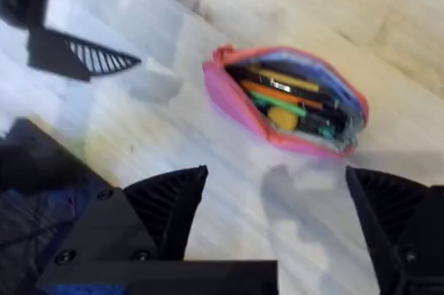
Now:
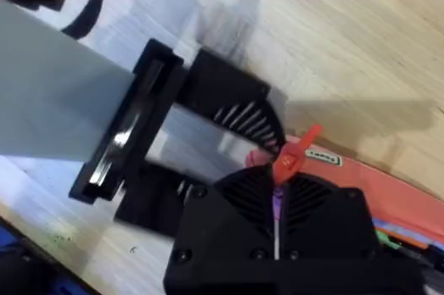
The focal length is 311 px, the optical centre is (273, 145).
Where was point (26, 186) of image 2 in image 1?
[63, 108]
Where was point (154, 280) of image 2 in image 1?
[146, 170]
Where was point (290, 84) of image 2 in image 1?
[236, 25]
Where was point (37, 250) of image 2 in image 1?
[68, 153]
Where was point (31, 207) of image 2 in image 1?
[65, 123]
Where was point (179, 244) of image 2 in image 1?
on the gripper
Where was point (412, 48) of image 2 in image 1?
out of view
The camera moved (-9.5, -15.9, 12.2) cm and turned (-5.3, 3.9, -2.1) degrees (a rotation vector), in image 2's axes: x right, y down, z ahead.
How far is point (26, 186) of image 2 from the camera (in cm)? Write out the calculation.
Match in image 1: (63, 108)
Lens distortion: small
Without the rotation = (63, 108) rotated by (5.3, -3.9, 2.1) degrees = (29, 67)
Shift in y = 67 - 186 = -119 px
Pixels from centre = 67 - 145 = -78 px
Depth = (focal length * move down - pixels from centre * move ahead) / shift = (311 * (-15.9) - (-78) * 12.2) / (-119) = (-4944.9 - (-951.6)) / (-119) = -3993.3 / (-119) = 33.6 cm
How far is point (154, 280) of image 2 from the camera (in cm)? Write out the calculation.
Match in image 1: (146, 170)
Lens distortion: small
Without the rotation = (146, 170) rotated by (5.3, -3.9, 2.1) degrees = (121, 136)
Shift in y = 136 - 280 = -144 px
Pixels from centre = 136 - 145 = -9 px
Depth = (focal length * move down - pixels from centre * move ahead) / shift = (311 * (-15.9) - (-9) * 12.2) / (-144) = (-4944.9 - (-109.8)) / (-144) = -4835.1 / (-144) = 33.6 cm
